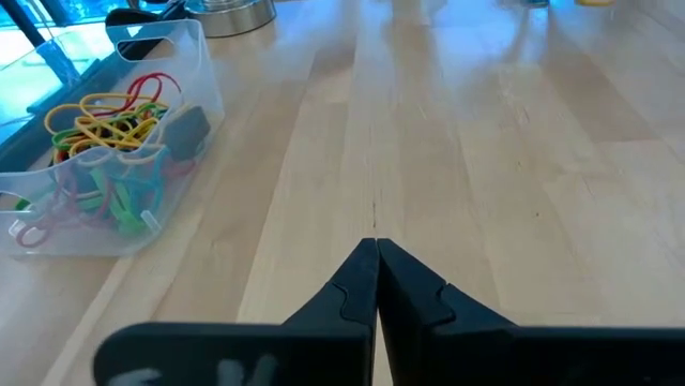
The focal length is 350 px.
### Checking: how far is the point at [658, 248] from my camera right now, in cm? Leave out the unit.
18.7

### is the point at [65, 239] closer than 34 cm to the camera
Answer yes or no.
Yes.

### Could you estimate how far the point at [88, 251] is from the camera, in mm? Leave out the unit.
224

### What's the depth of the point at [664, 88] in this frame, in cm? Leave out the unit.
28.6

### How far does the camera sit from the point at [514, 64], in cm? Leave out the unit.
33.9

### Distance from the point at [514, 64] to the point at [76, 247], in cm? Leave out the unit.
39.5

